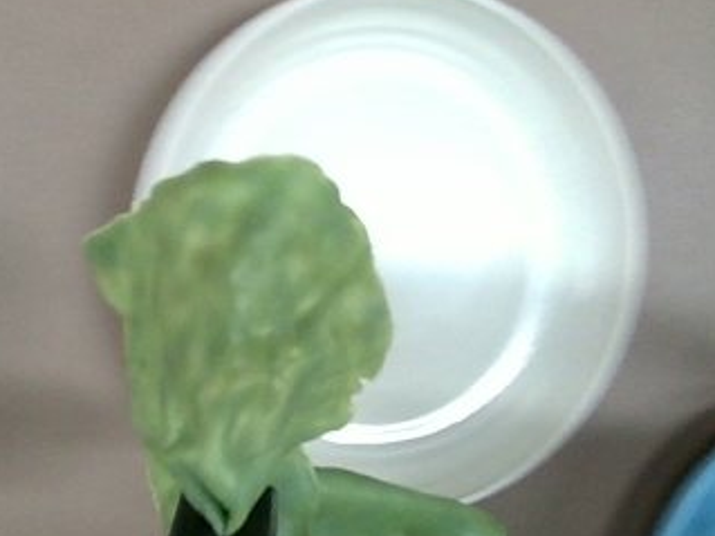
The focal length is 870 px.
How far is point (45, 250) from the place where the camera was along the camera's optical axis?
0.965 ft

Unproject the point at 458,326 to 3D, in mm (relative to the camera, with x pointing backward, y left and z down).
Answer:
(-348, -39, 23)

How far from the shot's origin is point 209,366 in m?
0.145

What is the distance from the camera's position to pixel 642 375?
0.386 metres

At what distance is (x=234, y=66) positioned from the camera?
0.975 feet

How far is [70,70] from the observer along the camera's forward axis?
0.293 meters

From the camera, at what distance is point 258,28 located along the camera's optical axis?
0.296 m

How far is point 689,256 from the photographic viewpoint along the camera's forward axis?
1.282ft

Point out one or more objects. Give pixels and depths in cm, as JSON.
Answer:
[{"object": "lettuce", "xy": [245, 339], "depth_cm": 14.5}]

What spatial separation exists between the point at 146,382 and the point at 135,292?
1.6 cm

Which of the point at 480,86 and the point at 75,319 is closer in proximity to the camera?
the point at 75,319

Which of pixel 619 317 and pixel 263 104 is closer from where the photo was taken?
pixel 263 104

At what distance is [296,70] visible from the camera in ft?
1.027

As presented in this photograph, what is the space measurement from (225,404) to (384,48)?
0.211m

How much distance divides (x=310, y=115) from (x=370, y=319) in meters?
0.180

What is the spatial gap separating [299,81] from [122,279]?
180 mm

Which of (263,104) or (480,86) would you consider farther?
(480,86)

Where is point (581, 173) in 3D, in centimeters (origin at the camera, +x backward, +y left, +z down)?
(-35.4, -8.9, -3.8)
